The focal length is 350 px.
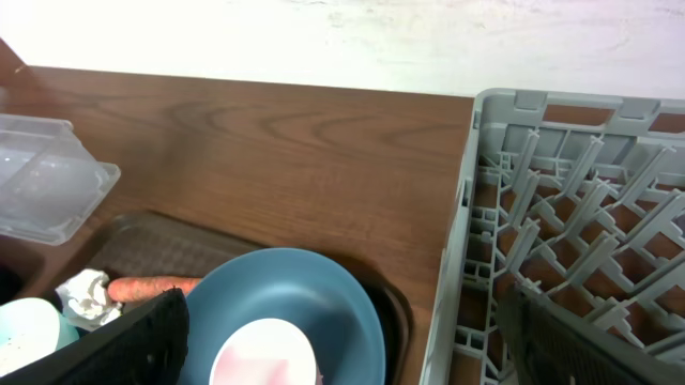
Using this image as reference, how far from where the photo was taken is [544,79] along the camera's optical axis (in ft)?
1.499

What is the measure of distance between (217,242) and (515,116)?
0.370 m

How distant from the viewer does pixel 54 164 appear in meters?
0.437

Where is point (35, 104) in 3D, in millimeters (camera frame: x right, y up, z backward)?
(-630, 180, -714)

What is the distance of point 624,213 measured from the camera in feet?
1.148

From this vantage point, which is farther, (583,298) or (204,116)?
(204,116)

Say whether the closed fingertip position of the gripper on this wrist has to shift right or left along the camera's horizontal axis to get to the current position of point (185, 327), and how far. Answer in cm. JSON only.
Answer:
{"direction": "left", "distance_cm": 4.2}

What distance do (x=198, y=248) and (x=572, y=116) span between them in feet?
1.451

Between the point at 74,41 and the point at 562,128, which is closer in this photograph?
the point at 562,128

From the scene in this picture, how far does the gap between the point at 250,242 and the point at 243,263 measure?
76 mm

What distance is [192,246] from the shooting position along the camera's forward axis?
421 millimetres

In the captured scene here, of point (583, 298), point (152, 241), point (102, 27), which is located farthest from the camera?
point (102, 27)

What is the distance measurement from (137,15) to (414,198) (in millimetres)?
577

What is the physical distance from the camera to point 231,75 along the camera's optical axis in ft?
2.096

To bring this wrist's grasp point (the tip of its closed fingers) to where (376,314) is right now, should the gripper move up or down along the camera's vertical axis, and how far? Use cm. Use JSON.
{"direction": "down", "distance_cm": 6.8}

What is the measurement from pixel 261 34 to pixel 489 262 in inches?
18.35

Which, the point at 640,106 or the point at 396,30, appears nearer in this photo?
the point at 640,106

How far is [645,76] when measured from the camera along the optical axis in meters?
0.414

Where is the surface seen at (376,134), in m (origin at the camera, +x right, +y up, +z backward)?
(0.053, 0.081, -0.496)

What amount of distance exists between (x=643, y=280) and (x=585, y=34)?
11.09 inches

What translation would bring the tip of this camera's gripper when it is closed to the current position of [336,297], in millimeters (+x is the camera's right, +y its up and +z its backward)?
(-2, -69, -242)

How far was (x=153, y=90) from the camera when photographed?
0.671m

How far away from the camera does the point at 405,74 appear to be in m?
0.518

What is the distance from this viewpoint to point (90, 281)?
0.386 m

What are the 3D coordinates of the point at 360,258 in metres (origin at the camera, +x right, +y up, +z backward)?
(0.023, -0.074, -0.380)

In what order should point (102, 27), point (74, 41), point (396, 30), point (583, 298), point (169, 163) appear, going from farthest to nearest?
point (74, 41) → point (102, 27) → point (169, 163) → point (396, 30) → point (583, 298)

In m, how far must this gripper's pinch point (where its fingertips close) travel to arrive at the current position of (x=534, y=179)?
0.271
